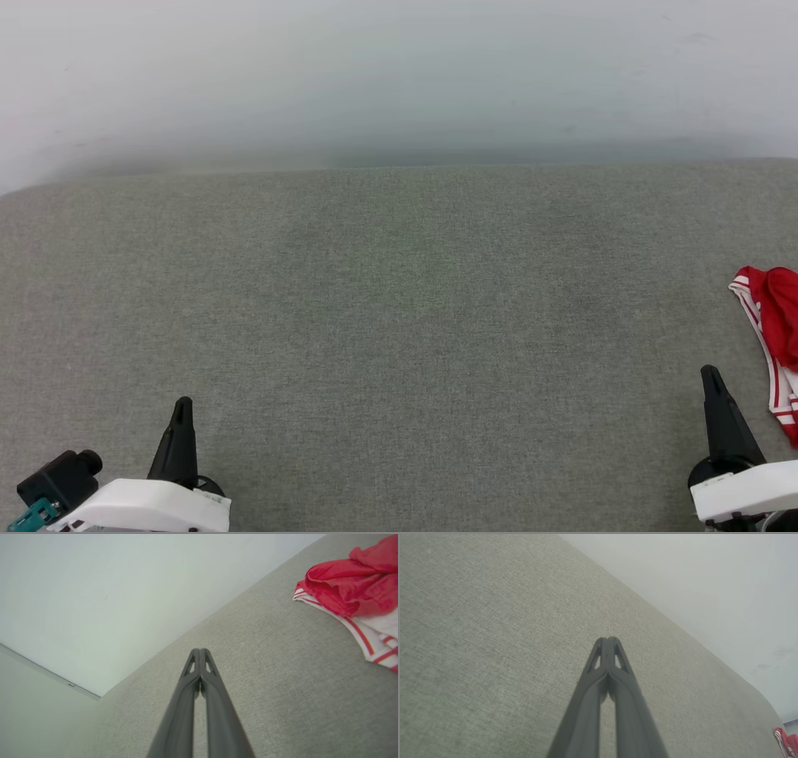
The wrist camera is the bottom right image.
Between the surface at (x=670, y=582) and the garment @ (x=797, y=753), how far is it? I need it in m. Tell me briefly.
Just about 0.525 meters.
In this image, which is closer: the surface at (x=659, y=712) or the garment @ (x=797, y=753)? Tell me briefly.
The surface at (x=659, y=712) is closer to the camera.
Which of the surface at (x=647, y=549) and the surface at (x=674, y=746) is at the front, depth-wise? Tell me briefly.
Looks like the surface at (x=674, y=746).
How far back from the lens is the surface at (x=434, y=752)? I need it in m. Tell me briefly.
I'd say 0.129 meters.
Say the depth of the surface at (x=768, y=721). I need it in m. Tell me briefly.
The camera is 0.447 meters from the surface at (x=768, y=721).
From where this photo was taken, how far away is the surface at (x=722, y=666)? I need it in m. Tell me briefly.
It's 0.466 meters away.
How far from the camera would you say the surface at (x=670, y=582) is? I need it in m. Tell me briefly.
Approximately 0.592 meters.
